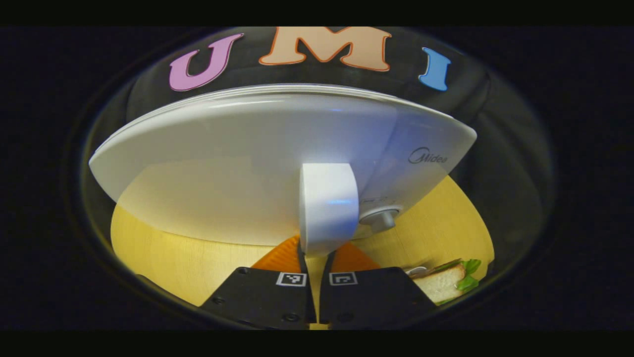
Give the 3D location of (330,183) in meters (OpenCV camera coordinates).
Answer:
(0.005, 0.001, 0.065)

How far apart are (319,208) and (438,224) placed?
33.8 cm

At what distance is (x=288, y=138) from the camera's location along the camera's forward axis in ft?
0.196

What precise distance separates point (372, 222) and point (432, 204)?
0.284 meters

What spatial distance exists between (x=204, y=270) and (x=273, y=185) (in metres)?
0.225

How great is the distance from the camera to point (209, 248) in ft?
0.601

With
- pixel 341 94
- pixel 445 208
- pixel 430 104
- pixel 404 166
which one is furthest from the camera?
pixel 430 104

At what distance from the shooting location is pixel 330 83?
355 mm

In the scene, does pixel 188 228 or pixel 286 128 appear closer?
pixel 286 128

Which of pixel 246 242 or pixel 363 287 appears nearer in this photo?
pixel 363 287

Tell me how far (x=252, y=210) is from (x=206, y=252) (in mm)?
181

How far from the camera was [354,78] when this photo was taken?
0.344 meters

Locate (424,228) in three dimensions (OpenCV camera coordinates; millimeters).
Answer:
(213, 106, 248)

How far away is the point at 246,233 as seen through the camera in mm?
142

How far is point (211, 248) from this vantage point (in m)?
0.184

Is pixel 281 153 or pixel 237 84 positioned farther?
pixel 237 84

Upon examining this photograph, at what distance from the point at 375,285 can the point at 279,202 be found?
3.08 inches

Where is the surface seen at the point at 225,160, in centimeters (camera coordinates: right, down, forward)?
(-4.3, -1.1, 6.5)

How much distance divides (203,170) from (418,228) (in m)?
0.332

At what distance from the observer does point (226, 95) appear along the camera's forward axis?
0.047 m

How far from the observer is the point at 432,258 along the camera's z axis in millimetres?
198

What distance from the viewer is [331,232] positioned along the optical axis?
64 millimetres

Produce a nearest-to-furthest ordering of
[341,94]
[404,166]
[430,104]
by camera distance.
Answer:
[341,94] → [404,166] → [430,104]
